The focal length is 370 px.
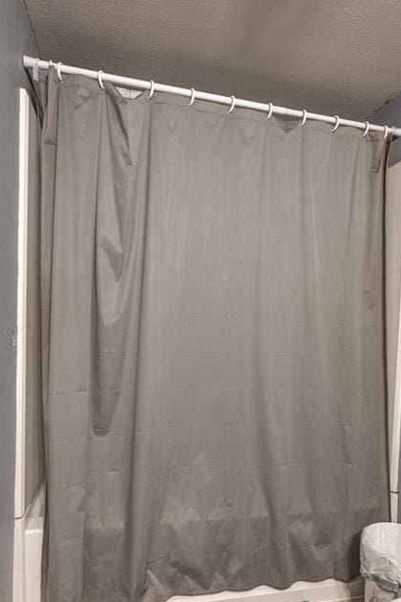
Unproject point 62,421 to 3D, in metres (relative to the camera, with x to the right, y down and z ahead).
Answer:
(-0.50, 0.44, 1.33)

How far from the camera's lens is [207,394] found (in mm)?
1528

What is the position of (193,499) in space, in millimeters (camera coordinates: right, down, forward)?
(-27, 821, 1502)

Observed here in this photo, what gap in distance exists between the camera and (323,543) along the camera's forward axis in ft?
5.29

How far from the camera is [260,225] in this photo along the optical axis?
5.18ft

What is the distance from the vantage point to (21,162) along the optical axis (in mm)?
1304

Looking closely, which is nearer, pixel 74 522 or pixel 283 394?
pixel 74 522

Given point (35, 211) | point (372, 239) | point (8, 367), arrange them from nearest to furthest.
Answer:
point (8, 367) → point (35, 211) → point (372, 239)

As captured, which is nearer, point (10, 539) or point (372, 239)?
point (10, 539)

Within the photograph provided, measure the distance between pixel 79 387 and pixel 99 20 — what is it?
1.33 meters

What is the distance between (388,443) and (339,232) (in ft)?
3.24

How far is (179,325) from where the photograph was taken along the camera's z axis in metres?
1.52

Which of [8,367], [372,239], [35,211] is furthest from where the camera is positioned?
[372,239]

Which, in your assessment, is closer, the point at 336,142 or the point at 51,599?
the point at 51,599

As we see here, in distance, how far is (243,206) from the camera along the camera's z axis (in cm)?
157

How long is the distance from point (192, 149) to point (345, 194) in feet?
2.31

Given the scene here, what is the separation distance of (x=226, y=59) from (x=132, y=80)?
407mm

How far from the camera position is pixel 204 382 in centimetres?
153

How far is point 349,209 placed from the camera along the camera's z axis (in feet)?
5.44

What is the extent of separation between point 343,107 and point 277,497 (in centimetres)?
186

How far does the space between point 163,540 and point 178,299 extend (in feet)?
3.21

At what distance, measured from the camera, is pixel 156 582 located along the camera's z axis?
4.74 ft

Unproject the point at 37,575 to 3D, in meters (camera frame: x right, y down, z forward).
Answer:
(-0.60, 1.02, 1.35)
